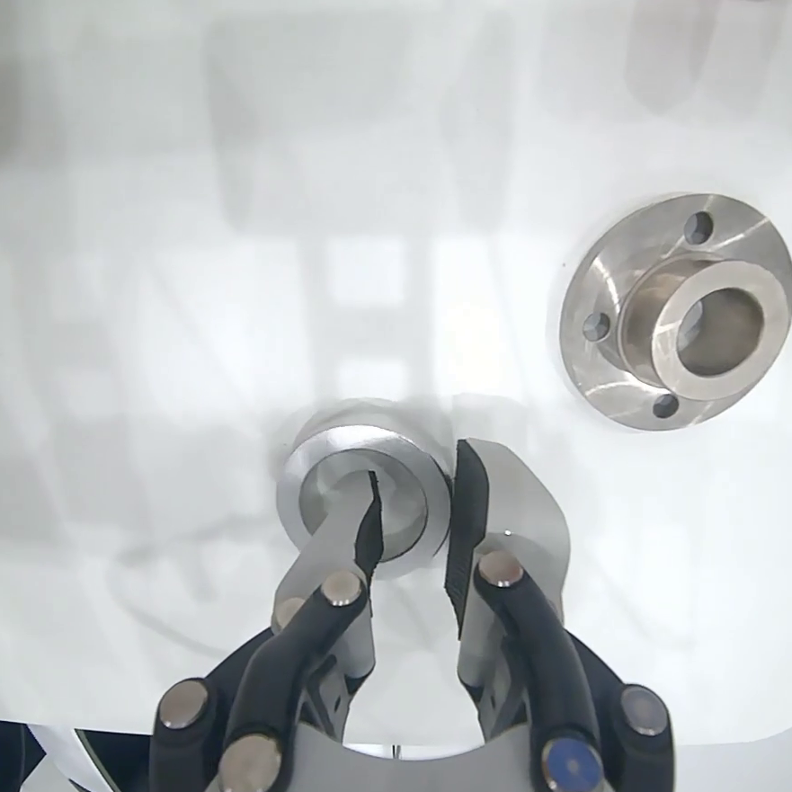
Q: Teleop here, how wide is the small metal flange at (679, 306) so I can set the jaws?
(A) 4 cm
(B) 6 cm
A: (B)
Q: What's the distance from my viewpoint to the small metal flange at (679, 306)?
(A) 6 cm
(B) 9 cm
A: (B)
